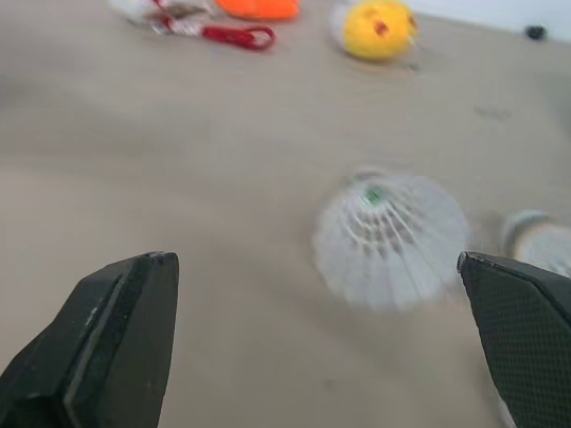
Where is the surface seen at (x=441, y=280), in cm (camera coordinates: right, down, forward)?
(7.2, 3.1, 19.4)

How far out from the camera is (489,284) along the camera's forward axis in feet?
0.294

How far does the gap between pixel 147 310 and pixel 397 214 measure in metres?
0.161

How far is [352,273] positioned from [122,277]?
5.42 inches

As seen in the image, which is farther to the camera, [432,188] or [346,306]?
[432,188]

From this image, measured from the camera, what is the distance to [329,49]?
1.415 ft

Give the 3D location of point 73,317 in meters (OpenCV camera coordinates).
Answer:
(-0.034, 0.016, 0.064)

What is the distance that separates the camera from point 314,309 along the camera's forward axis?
7.09 inches

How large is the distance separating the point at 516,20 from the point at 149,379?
0.594 metres

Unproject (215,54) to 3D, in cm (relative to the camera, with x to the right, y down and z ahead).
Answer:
(-6.8, -15.5, 40.9)

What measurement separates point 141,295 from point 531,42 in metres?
0.544

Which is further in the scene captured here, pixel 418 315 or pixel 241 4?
pixel 241 4

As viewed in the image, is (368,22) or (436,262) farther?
(368,22)

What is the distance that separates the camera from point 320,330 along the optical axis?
0.559ft

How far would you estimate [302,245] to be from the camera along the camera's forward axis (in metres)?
0.212

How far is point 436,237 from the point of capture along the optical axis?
0.684 ft

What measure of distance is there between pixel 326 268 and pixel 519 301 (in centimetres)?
12.5

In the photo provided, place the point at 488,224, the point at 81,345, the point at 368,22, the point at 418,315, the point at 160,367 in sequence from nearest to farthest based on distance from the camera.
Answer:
1. the point at 81,345
2. the point at 160,367
3. the point at 418,315
4. the point at 488,224
5. the point at 368,22

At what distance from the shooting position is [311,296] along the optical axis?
0.186m

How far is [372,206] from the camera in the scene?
0.703ft

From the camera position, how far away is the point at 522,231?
20.1 centimetres

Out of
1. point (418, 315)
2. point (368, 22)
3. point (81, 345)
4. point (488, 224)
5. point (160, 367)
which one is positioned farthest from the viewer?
point (368, 22)
